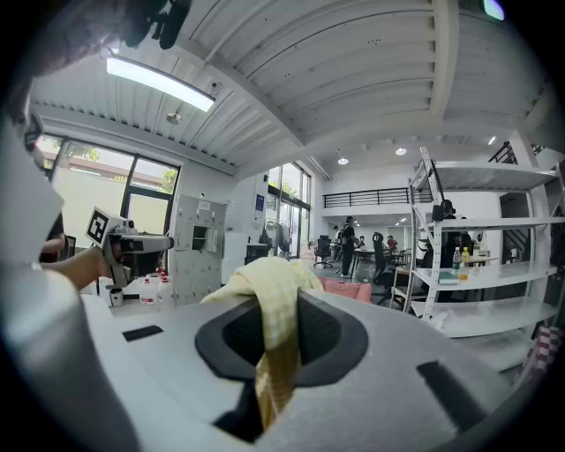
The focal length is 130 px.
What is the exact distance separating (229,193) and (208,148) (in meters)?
1.183

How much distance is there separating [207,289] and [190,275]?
44.7 centimetres

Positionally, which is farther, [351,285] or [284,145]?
[284,145]

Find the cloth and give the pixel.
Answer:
(269,305)

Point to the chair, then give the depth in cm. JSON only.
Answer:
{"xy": [351, 290], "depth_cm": 124.5}

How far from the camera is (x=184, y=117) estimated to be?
141.3cm

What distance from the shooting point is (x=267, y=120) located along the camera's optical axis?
1.656 meters

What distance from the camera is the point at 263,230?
4025mm

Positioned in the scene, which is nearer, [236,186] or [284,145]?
[284,145]

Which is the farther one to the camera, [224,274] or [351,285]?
[224,274]

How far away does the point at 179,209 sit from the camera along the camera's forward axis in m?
1.858

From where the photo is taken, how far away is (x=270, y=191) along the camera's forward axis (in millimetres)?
4772

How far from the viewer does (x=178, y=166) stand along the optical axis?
2.324 meters

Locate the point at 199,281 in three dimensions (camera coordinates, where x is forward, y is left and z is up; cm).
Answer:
(206.1, 154.1, -108.3)

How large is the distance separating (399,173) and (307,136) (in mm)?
6737

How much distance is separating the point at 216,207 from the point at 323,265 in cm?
409.1

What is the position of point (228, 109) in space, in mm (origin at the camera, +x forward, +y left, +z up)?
(1405, 756, 1532)

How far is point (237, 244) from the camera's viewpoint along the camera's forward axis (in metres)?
2.682

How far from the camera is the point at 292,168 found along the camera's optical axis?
19.880 ft
